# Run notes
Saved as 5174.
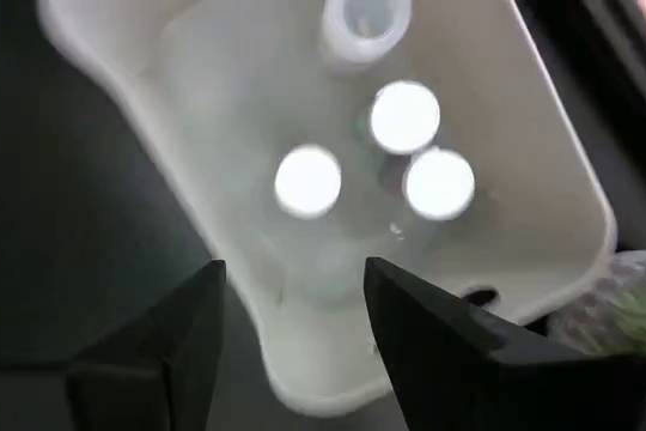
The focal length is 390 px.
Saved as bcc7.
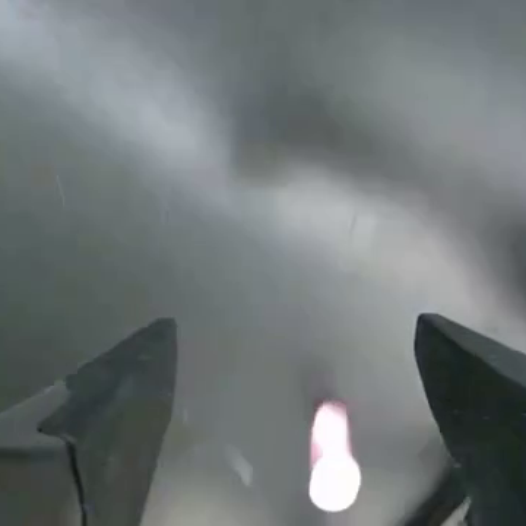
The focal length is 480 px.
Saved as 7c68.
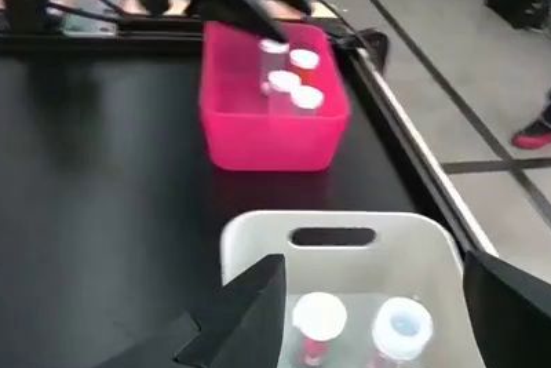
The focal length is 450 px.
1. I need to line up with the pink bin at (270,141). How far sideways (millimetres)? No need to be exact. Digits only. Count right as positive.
-73
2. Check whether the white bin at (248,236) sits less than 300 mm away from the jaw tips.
Yes.
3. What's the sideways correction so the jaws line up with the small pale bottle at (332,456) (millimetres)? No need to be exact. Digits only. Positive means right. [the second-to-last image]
31
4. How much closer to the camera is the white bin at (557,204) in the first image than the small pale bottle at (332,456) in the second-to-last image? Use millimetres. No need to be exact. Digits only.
139
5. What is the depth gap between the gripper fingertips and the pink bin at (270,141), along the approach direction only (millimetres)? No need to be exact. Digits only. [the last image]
285
